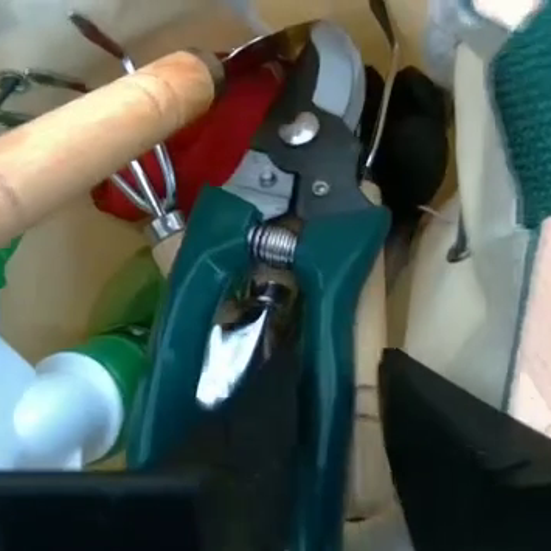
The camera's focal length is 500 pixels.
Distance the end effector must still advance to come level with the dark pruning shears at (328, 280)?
7 mm
